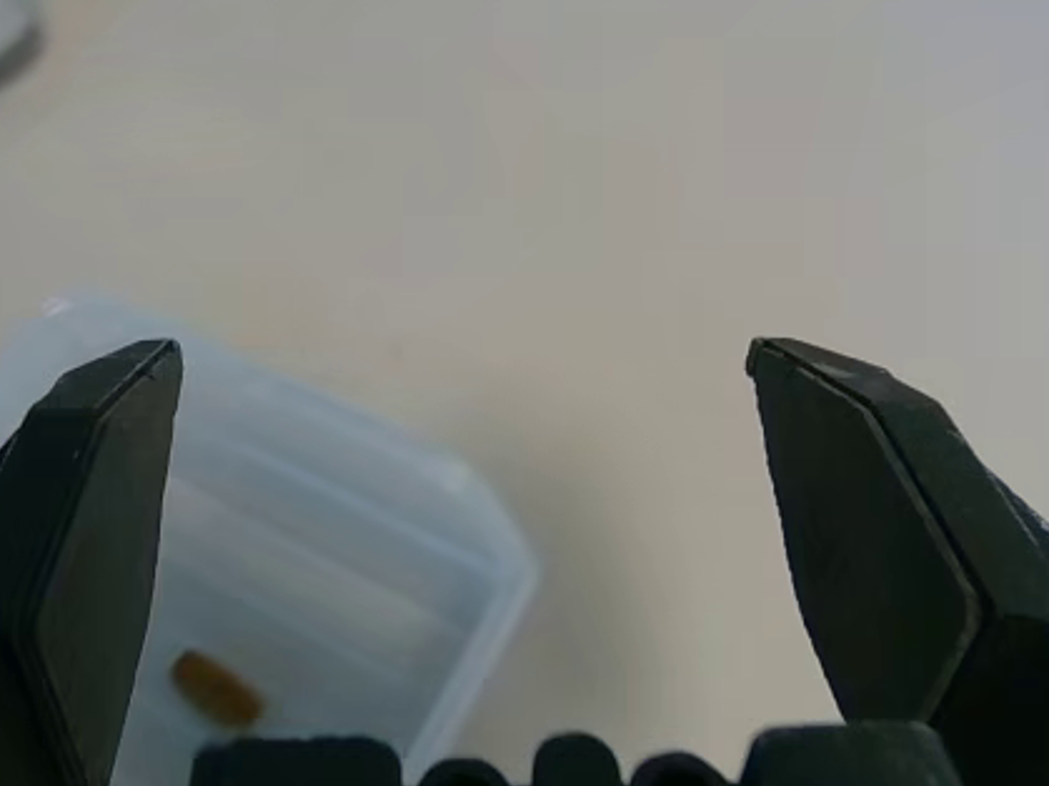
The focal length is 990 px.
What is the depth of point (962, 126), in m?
0.262
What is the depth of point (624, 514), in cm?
20.1
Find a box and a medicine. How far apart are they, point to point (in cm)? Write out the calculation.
Box: pixel (351, 519), depth ≈ 21.0 cm
Medicine: pixel (204, 687), depth ≈ 19.1 cm
Offset across the image ≈ 4.0 cm
Depth offset = 21.0 − 19.1 = 1.9 cm
Total distance = √(offset across the image² + depth offset²) = √(4.0² + 1.9²) = 4.4 cm
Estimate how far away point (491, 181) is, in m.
0.272
